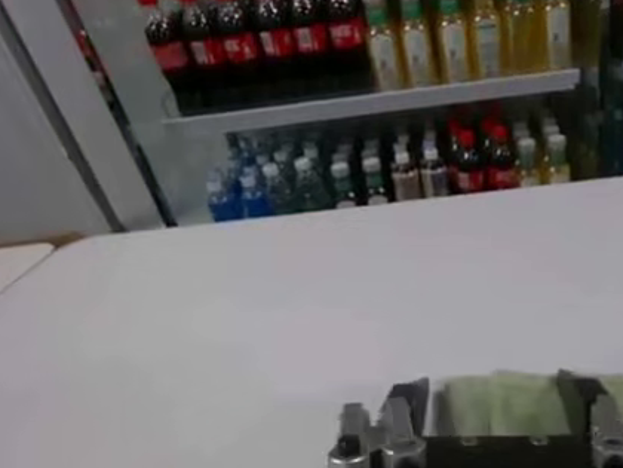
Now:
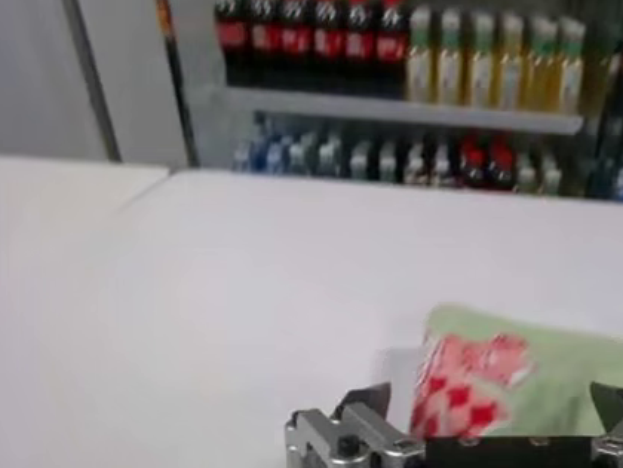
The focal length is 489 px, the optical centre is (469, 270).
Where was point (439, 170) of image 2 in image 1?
[428, 160]
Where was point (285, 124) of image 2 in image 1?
[258, 141]
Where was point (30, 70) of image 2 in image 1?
[2, 137]
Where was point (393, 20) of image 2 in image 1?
[343, 1]
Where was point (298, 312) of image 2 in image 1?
[176, 458]
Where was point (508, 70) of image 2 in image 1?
[483, 31]
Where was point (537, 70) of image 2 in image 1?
[517, 23]
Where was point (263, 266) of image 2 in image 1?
[142, 380]
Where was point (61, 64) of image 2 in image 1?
[30, 124]
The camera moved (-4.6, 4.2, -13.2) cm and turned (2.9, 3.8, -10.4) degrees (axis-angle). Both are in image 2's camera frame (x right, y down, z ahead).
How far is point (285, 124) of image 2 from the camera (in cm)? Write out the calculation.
Match in image 1: (258, 141)
Lens distortion: small
Without the rotation = (258, 141) rotated by (-2.9, -3.8, 10.4) degrees = (247, 124)
Disparity in x = 247 - 285 = -38 px
Pixels from centre = 247 - 469 = -222 px
Depth = (focal length * move right - pixels from centre * move ahead) / disparity = (489 * (-4.6) - (-222) * (-13.2)) / (-38) = (-2249.4 - 2930.4) / (-38) = -5179.8 / (-38) = 136.3 cm
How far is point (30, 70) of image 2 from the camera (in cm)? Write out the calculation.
Match in image 1: (2, 137)
Lens distortion: small
Without the rotation = (2, 137) rotated by (-2.9, -3.8, 10.4) degrees = (-23, 67)
Disparity in x = -23 - 30 = -53 px
Pixels from centre = -23 - 469 = -492 px
Depth = (focal length * move right - pixels from centre * move ahead) / disparity = (489 * (-4.6) - (-492) * (-13.2)) / (-53) = (-2249.4 - 6494.4) / (-53) = -8743.8 / (-53) = 165.0 cm
